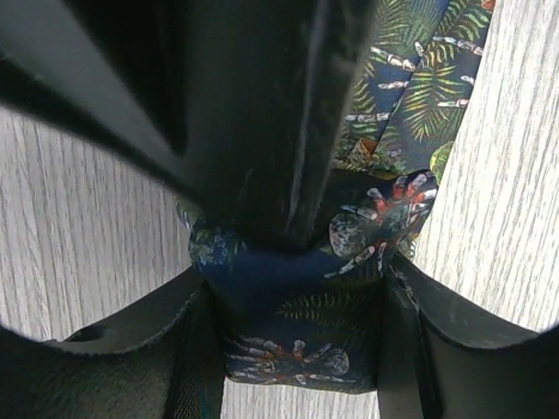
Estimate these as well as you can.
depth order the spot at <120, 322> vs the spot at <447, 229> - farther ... spot at <447, 229>
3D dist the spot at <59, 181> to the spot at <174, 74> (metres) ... 0.11
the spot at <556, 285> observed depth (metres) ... 0.16
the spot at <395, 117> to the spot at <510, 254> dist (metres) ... 0.08
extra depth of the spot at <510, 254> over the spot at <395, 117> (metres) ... 0.05
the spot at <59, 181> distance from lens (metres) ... 0.15
